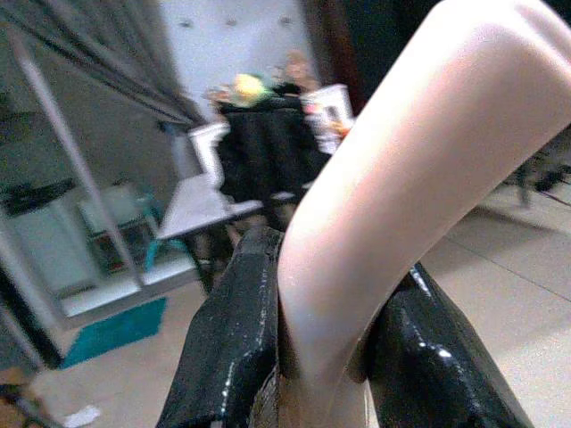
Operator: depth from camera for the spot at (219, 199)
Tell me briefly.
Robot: I'd say 1.025 metres.
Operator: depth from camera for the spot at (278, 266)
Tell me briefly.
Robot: I'd say 0.069 metres.
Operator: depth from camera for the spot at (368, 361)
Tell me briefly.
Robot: I'd say 0.071 metres.
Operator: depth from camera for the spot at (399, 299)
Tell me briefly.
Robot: I'd say 0.063 metres.
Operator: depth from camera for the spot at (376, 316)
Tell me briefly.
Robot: I'd say 0.066 metres.
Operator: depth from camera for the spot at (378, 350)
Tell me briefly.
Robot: I'd say 0.067 metres.
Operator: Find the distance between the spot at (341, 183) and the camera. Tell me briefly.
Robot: About 0.060 metres from the camera.
